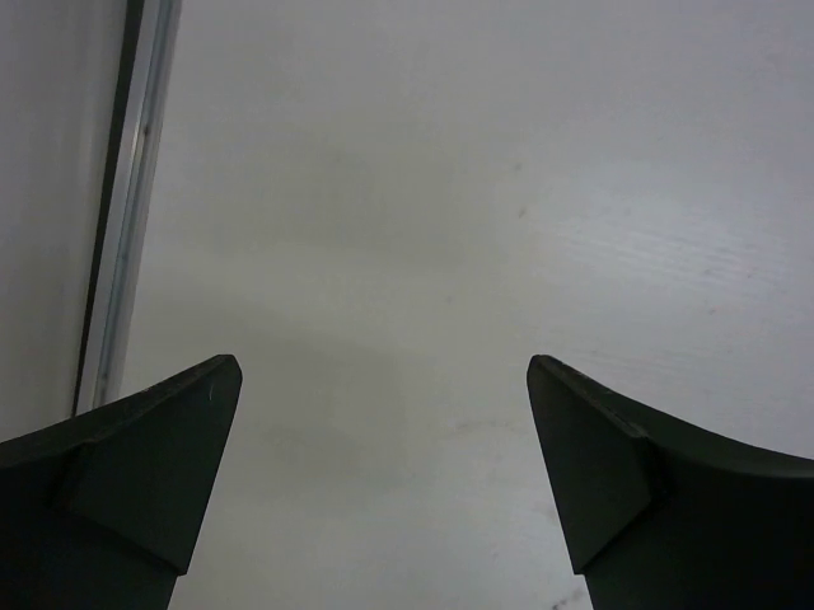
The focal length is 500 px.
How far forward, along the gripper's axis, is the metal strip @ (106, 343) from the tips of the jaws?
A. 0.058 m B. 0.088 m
B. 0.088 m

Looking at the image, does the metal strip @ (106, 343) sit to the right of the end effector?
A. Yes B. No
B. No

